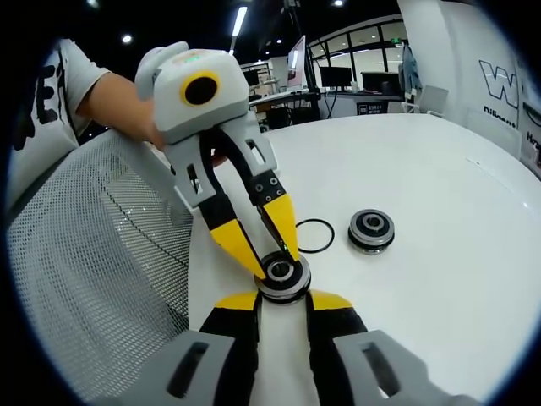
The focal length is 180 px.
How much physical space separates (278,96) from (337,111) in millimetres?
1768

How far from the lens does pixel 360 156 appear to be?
11.55 inches

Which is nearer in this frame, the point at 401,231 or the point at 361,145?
the point at 401,231

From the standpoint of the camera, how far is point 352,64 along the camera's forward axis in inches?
113.52

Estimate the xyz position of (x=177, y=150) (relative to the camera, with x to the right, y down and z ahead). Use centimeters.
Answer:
(-7.6, -4.2, 11.4)

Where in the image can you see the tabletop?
(440,254)

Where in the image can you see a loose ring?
(315, 235)

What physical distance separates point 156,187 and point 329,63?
5187 mm

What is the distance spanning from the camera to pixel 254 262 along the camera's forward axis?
0.118m

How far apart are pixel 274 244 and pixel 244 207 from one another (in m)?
0.079

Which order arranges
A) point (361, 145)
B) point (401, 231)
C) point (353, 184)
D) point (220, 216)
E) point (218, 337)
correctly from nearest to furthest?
point (218, 337)
point (220, 216)
point (401, 231)
point (353, 184)
point (361, 145)

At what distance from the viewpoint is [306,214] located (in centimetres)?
19.7

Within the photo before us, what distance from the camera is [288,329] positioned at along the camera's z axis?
10.4 cm

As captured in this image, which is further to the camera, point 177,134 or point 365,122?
point 365,122

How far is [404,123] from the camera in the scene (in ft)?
1.559

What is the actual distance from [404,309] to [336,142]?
0.354 meters

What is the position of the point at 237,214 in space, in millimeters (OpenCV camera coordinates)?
(-51, 9, 221)

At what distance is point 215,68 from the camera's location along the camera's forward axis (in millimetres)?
76

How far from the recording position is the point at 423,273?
0.349 ft

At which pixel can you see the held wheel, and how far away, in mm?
[284,276], 120 mm
